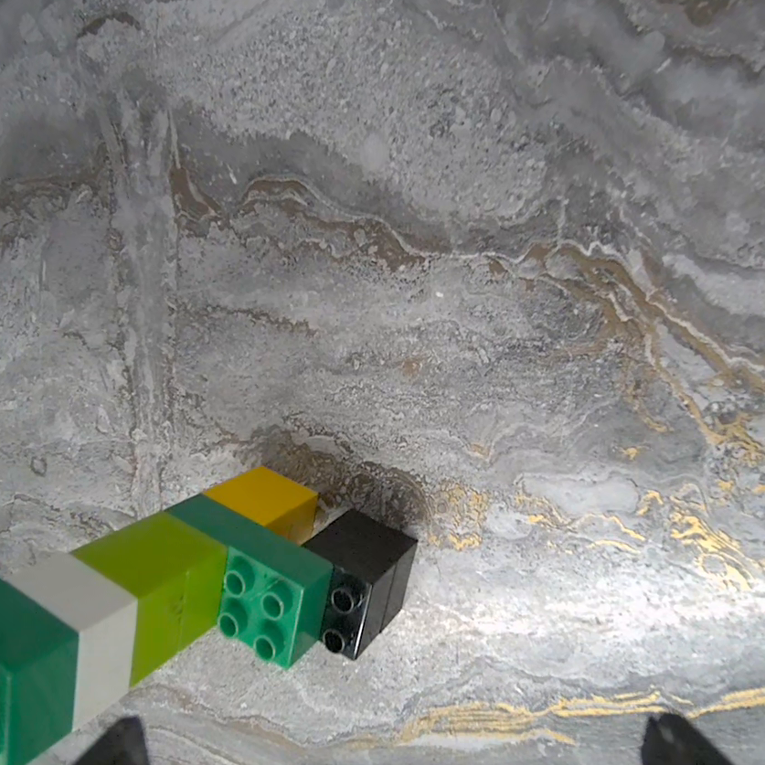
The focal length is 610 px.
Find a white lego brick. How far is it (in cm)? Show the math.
Location: (79, 596)
Opposite edges: (58, 554), (119, 698)
Span in the image = √((119 - 58)² + (698 - 554)²) = 156 px
True span ≈ 4.4 cm
Distance from the camera = focal length × true span / span in the image = 610 × 4.4 / 156 = 17.2 cm
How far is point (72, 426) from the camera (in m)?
0.324
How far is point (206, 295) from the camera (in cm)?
27.1
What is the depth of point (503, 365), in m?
0.218
